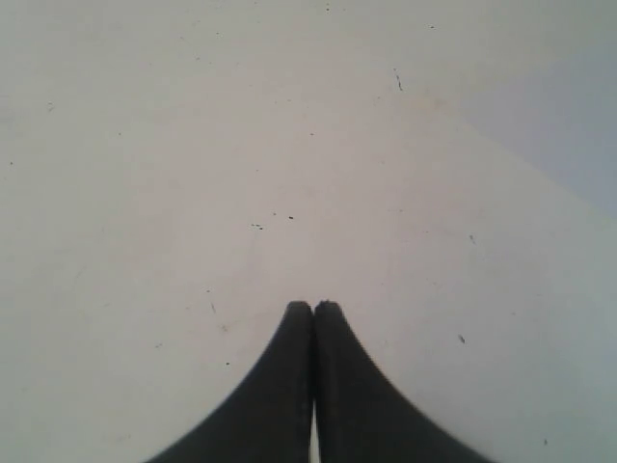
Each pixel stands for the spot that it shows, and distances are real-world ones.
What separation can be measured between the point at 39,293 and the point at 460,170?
0.979 feet

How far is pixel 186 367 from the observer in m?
0.250

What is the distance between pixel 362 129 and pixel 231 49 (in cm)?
19.7

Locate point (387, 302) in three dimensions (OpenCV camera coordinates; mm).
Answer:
(47, 54, 278)

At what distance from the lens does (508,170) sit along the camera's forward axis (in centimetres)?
36.1

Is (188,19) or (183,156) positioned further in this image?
(188,19)

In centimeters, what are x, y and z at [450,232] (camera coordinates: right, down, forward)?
(9.6, 1.5, 31.7)

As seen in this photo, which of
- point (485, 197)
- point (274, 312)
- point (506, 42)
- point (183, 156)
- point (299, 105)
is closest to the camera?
point (274, 312)

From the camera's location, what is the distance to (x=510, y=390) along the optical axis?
24.0cm

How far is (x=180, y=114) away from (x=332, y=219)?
0.187 m

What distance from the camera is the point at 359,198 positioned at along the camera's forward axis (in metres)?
0.342

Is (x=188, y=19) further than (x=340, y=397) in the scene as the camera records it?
Yes

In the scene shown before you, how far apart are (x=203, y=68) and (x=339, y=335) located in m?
0.439

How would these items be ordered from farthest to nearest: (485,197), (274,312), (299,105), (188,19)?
(188,19) > (299,105) > (485,197) > (274,312)

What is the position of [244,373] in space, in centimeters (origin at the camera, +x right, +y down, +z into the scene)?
(-3.3, 8.5, 24.8)

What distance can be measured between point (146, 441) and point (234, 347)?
2.35 inches

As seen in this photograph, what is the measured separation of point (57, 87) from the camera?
18.20 inches

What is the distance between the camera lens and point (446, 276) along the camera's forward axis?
0.954ft

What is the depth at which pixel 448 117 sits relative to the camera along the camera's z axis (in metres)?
0.415

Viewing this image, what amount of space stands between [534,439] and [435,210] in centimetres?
15.3

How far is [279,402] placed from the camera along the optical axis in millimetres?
74

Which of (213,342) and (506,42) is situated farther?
(506,42)

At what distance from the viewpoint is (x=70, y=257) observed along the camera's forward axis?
0.306 meters
